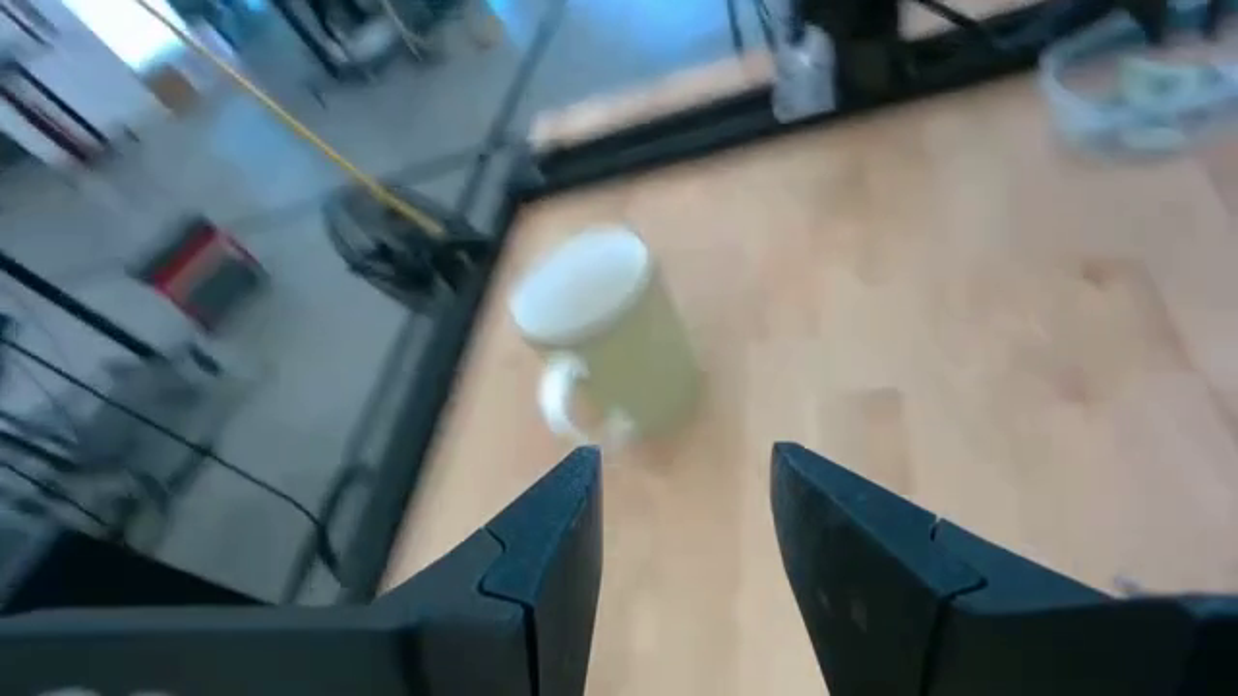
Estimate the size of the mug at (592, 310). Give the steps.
Real size: about 13.1 cm
Opposite edges: (568, 242), (636, 435)
Size in the image = sqrt((636 - 568)^2 + (435 - 242)^2) = 205 px
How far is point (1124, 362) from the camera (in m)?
0.328
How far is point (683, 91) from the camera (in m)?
0.667
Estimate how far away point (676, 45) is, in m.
2.700
